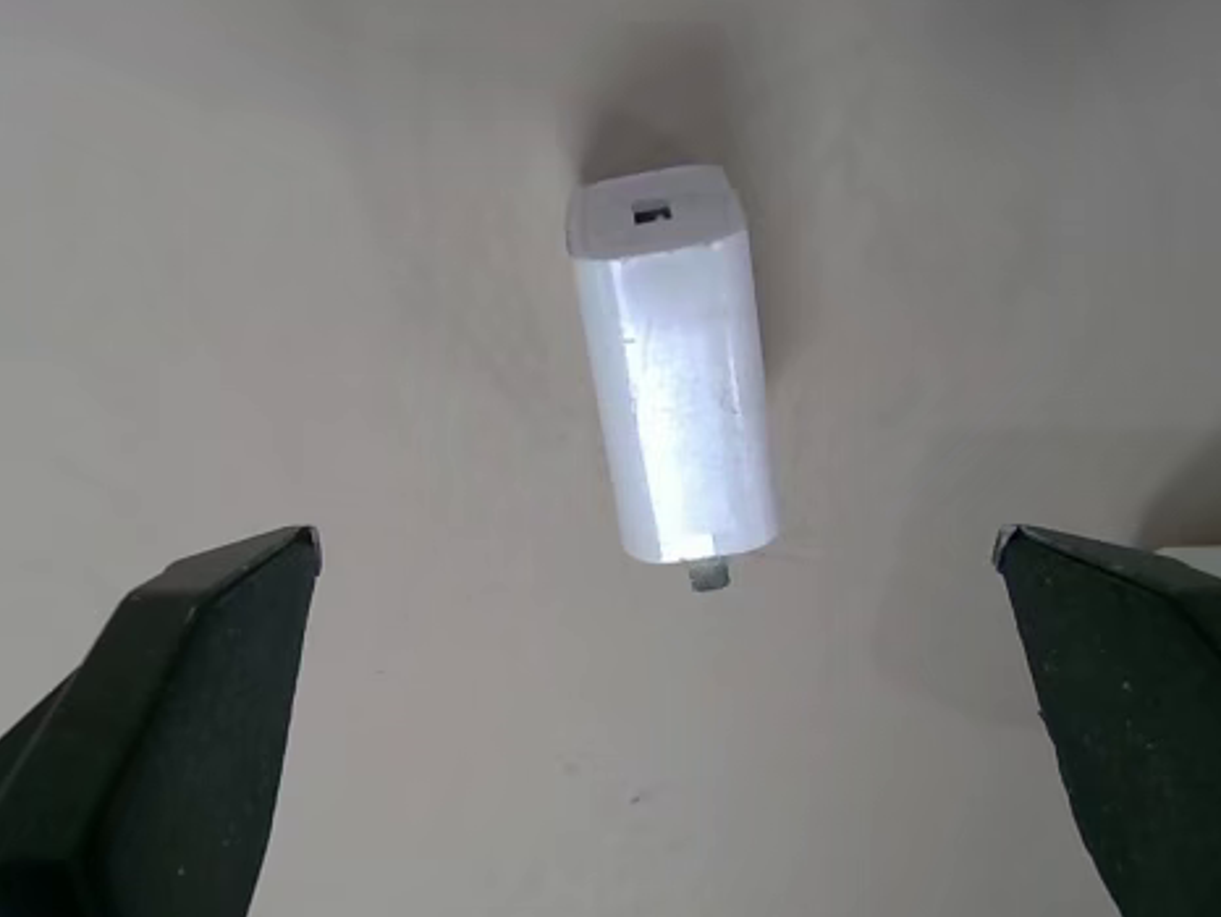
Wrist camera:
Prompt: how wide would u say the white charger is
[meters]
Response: 0.021

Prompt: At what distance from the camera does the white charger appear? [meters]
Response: 0.134

